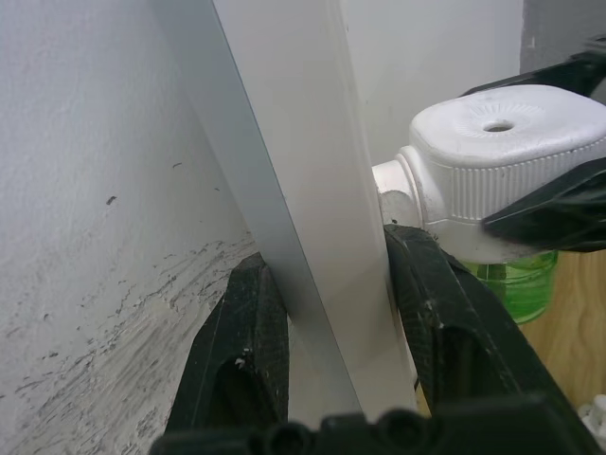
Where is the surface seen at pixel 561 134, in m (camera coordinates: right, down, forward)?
(0.075, -0.027, 0.105)

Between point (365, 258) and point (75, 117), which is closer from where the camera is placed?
point (365, 258)

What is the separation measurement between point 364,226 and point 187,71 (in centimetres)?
4.7

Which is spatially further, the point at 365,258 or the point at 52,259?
the point at 52,259

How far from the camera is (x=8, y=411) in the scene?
0.124 m

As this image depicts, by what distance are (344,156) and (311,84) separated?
0.015 meters

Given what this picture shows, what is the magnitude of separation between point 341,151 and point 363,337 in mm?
48

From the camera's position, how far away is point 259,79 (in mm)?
67

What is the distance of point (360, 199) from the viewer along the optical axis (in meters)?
0.078

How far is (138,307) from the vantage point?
0.157 metres

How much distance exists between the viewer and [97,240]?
0.457ft

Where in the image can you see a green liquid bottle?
[516,284]

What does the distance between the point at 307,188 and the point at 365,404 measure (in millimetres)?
68

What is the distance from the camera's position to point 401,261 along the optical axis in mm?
76

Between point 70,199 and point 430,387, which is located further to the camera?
point 70,199

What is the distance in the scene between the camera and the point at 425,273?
0.069m

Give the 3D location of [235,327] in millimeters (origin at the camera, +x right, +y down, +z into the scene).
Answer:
(-13, 19, 69)

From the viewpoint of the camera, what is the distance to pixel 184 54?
0.068 metres
